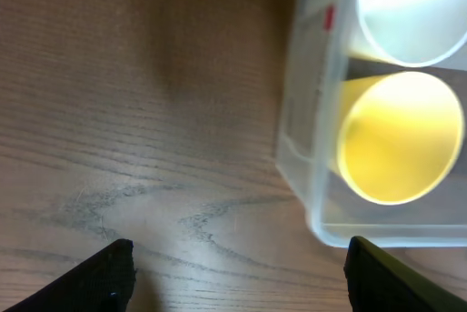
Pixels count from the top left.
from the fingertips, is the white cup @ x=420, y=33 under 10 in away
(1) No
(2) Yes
(2)
